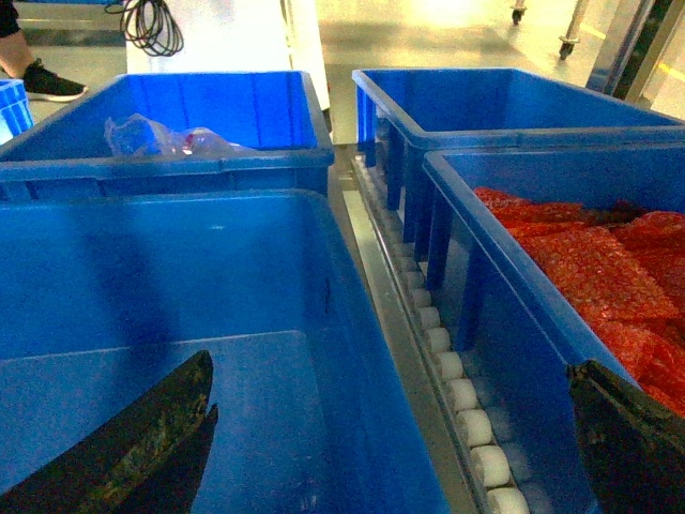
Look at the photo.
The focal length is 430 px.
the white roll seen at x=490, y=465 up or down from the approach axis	down
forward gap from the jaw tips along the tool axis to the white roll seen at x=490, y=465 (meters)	0.146
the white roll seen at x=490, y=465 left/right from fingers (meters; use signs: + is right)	+0.103
